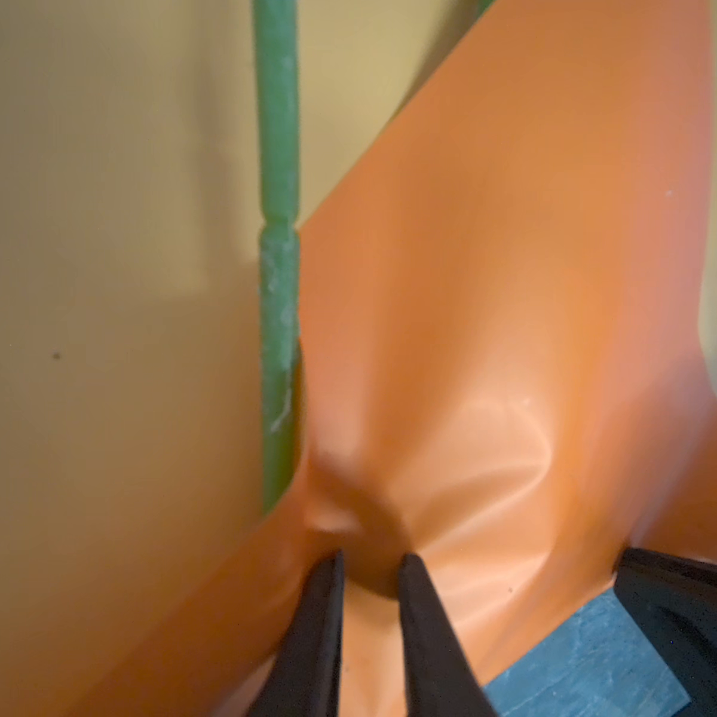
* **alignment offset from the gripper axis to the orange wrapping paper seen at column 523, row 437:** right by 4.4 centimeters, up by 2.1 centimeters
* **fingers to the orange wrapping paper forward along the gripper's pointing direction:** 2.4 centimeters
